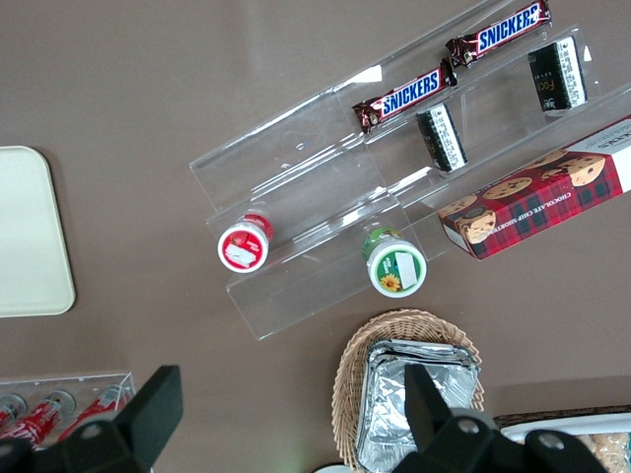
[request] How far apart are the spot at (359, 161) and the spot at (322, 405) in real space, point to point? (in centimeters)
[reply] approximately 40.4 cm
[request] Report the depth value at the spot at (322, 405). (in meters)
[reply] approximately 0.651 m
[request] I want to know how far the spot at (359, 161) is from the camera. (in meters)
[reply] approximately 0.555 m
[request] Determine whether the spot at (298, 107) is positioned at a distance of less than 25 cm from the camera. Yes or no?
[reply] no
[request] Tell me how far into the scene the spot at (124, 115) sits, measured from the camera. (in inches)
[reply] approximately 21.2 in
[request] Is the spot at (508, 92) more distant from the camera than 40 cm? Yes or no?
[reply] yes
